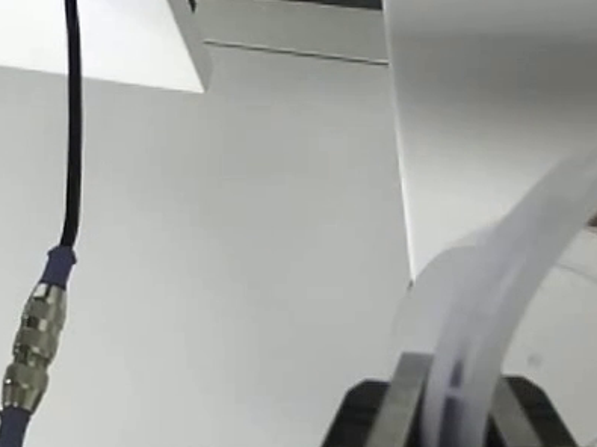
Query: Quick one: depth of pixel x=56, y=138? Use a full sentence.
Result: Pixel x=56, y=138 sits 83.7 inches from the camera.
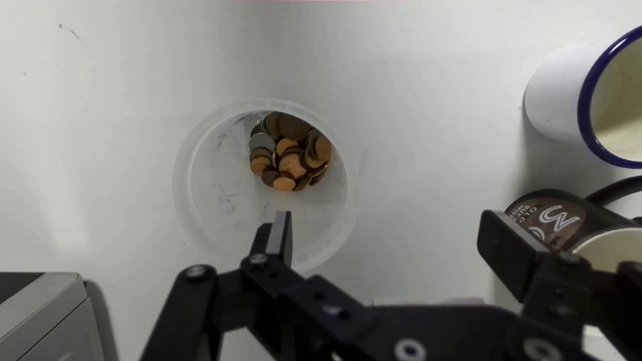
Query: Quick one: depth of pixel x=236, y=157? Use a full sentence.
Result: Pixel x=236, y=157 sits 12.6 inches from the camera.
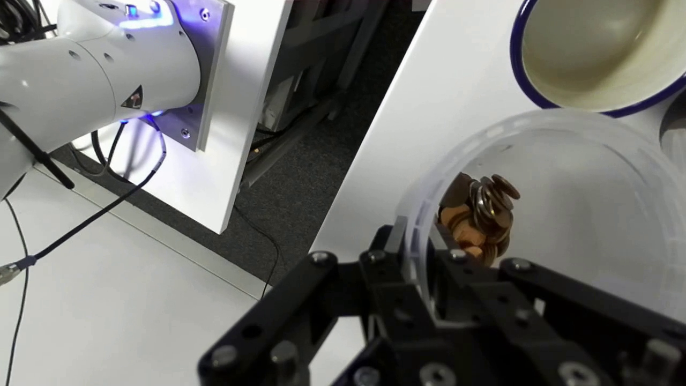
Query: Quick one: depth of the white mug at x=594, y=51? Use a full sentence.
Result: The white mug at x=594, y=51 sits 10.2 inches from the camera.
